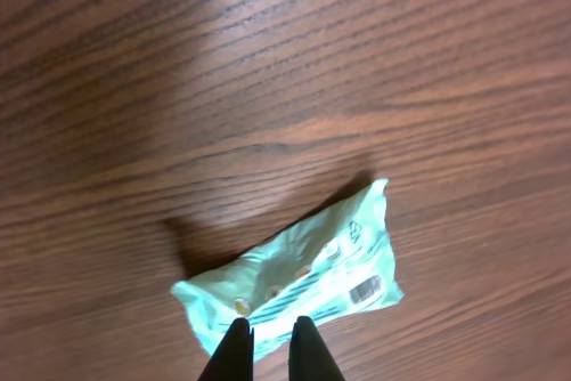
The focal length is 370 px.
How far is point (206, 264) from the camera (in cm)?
22.1
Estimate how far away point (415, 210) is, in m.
0.228
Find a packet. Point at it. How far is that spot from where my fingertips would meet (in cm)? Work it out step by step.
Where the fingertips would meet: at (262, 337), depth ≈ 9.5 cm
Packet: at (299, 268), depth ≈ 19.6 cm
Forward = object depth - fingertip depth = 19.6 - 9.5 = 10.1 cm
Right of the fingertips ≈ 1.8 cm
Down from the fingertips ≈ -0.1 cm
Total distance = √(forward² + right² + down²) = √(10.1² + 1.8² + (-0.1)²) = 10.3 cm
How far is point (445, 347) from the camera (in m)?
0.300
